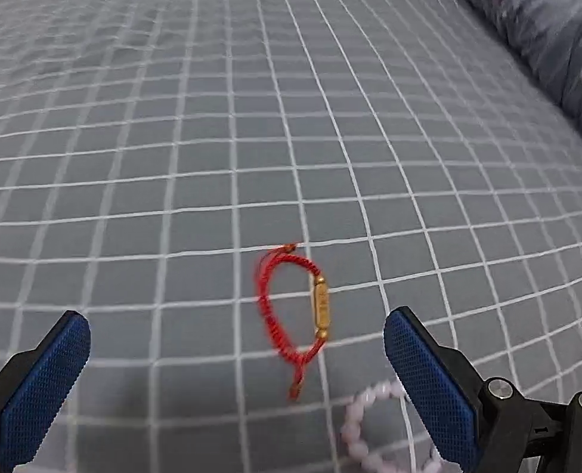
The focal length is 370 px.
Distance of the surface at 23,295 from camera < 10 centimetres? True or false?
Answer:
false
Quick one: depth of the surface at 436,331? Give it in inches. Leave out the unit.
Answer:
9.2
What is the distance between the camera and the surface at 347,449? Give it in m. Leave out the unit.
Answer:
0.184
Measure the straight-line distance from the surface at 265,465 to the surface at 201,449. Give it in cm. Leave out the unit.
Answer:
3.6
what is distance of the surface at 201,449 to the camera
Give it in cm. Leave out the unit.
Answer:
17.2
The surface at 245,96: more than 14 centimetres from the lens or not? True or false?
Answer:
true
